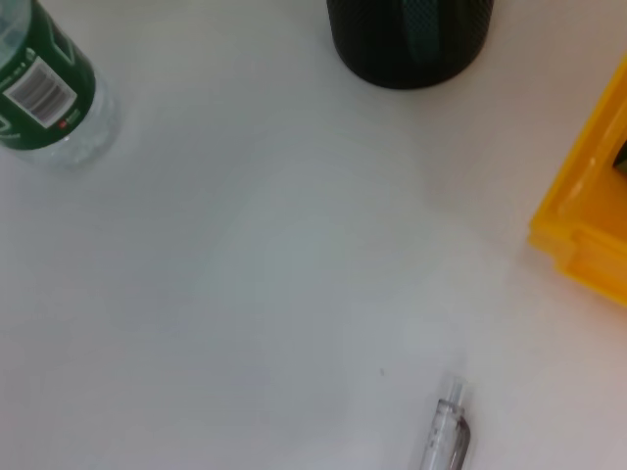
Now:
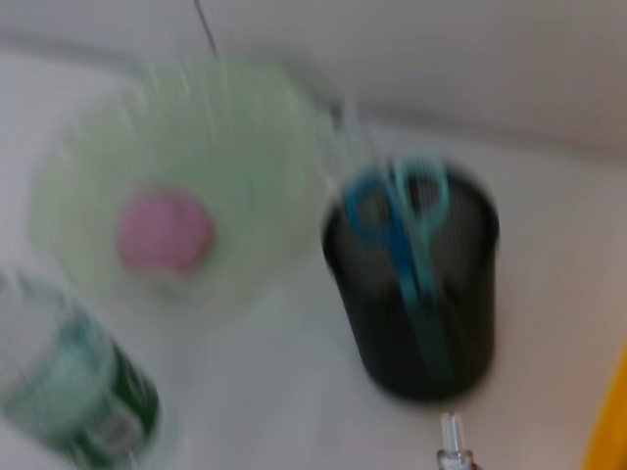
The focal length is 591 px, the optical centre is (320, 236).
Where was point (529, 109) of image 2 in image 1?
out of view
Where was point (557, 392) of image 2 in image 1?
[553, 68]
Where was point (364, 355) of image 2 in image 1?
[339, 18]
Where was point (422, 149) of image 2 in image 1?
out of view
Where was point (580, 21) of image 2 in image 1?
out of view
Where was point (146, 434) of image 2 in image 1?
[82, 107]
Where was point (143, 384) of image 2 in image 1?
[70, 48]
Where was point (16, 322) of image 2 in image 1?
out of view
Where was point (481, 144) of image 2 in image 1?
out of view
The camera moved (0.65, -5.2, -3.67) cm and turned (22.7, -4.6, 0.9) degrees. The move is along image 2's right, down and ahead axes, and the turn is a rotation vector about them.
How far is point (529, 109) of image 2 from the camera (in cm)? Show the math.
In image 1: out of view, so can't triangulate
Depth by eye: about 41.2 cm
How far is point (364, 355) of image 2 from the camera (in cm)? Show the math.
In image 1: (339, 18)
Lens distortion: small
With the camera's turn undone = (339, 18) rotated by (-22.7, 4.6, -0.9) degrees = (383, 260)
Parallax in y = 260 - 355 = -95 px
Pixels from centre = 260 - 236 = 24 px
Depth = (focal length * move down - pixels from centre * move ahead) / parallax = (591 * (-5.2) - 24 * (-3.67)) / (-95) = (-3073.2 - (-88.08)) / (-95) = -2985.12 / (-95) = 31.4 cm
